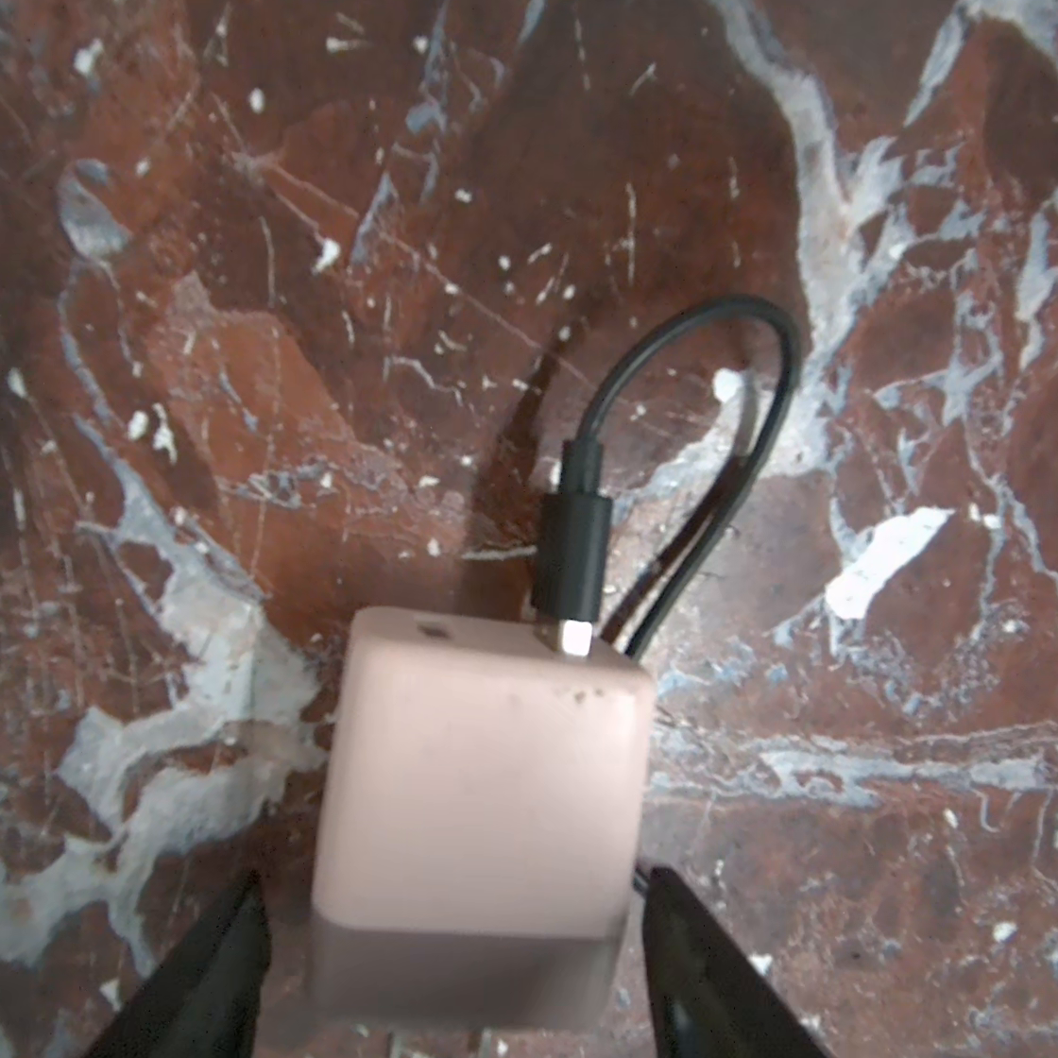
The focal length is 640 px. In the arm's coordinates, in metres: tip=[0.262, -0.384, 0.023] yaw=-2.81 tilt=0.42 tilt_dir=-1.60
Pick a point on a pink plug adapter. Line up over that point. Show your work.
Pink plug adapter: pixel (487, 767)
Spot straight below the gripper: (449, 902)
Error right in the picture ≈ 0.002 m
Error up in the picture ≈ 0.026 m
Picture right, in the arm's axes = (cos(yaw), sin(yaw)) = (cos(-2.81), sin(-2.81)) = (-0.946, -0.326)
Picture up, in the arm's axes = (-sin(yaw), cos(yaw)) = (0.326, -0.946)
Move = error right × picture right + error up × picture up = 0.002 × (-0.946, -0.326) + 0.026 × (0.326, -0.946) = (0.007, -0.025) m
New position = tip + move = (0.262, -0.384) + (0.007, -0.025) = (0.269, -0.409) m
Distance to move = √(0.007² + (-0.025)²) = 0.026 m
Lined up already (within 0.02 m)? 0.026 ≥ 0.02, so no
